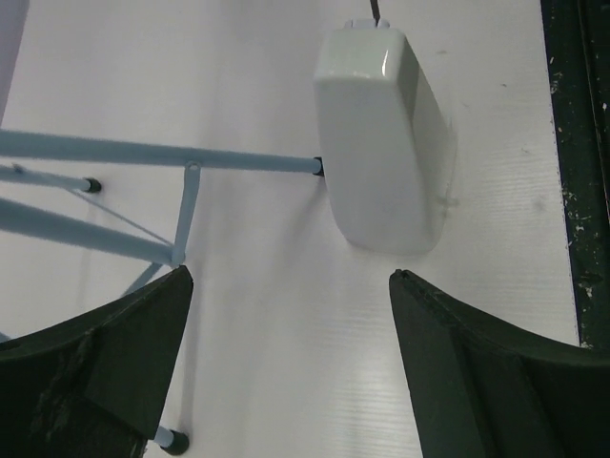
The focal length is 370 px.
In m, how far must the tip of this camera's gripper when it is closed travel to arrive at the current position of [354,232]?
0.179

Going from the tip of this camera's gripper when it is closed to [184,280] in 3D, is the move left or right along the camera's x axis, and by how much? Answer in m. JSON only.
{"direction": "left", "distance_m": 0.041}

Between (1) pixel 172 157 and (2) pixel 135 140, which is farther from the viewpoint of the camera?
(2) pixel 135 140

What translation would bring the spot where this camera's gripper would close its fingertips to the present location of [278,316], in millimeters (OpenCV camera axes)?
(-21, 59, 204)

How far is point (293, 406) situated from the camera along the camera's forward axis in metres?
0.331

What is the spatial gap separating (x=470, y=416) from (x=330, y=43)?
0.506 feet

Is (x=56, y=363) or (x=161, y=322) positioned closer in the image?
(x=56, y=363)

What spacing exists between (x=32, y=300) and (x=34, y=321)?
0.027 meters

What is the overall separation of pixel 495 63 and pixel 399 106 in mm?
233

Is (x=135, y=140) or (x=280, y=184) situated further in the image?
(x=135, y=140)

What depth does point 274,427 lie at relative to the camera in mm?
332

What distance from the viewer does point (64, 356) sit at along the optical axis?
7.2 centimetres

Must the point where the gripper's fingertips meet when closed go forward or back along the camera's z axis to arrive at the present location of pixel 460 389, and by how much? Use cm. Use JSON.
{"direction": "back", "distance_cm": 6.5}

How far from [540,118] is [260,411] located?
35.9 centimetres

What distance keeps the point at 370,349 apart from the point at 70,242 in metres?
0.247

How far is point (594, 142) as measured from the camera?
0.309 m

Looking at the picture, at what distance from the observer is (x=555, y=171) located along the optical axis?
0.308 metres

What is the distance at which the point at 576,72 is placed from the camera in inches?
12.75

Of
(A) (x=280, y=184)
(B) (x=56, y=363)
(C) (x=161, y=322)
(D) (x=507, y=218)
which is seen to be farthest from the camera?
(A) (x=280, y=184)

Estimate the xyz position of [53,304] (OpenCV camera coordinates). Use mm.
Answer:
(-303, 85, 442)

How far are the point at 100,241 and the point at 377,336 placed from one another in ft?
0.771

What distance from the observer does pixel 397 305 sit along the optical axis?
14.0 cm

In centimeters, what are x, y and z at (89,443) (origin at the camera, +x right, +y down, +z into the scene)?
(-4.7, 4.5, 8.0)

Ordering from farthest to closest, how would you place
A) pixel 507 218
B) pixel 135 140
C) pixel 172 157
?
pixel 135 140 > pixel 507 218 > pixel 172 157

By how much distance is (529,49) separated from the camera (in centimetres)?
33.5

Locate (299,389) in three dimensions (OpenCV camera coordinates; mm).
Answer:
(-7, 139, 333)

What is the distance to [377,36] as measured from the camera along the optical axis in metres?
0.161
